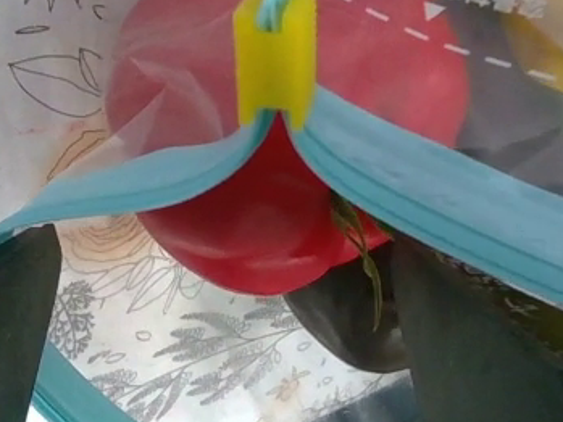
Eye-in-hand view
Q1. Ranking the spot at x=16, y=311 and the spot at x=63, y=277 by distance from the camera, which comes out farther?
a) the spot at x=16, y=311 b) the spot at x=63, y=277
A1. b

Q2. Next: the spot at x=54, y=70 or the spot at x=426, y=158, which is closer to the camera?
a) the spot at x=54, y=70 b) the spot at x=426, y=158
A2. b

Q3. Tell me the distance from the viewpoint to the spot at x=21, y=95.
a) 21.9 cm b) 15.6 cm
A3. b

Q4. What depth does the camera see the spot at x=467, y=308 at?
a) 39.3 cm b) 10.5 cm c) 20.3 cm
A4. b

